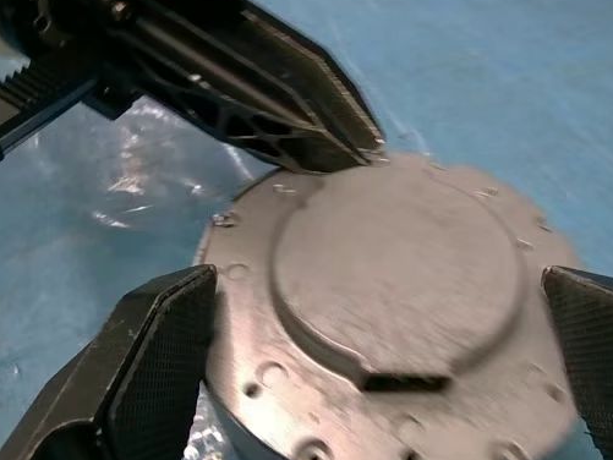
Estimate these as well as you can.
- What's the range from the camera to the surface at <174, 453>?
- Roughly 2.9 inches.
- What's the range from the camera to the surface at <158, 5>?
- Roughly 4.7 inches.
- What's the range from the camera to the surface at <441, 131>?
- Roughly 7.8 inches.
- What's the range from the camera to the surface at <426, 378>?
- Roughly 3.3 inches.
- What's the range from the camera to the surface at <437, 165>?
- Roughly 4.8 inches.
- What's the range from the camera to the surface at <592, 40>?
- Roughly 9.5 inches.
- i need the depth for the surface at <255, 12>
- Roughly 5.1 inches.
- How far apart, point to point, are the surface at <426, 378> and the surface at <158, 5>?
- Roughly 4.1 inches.
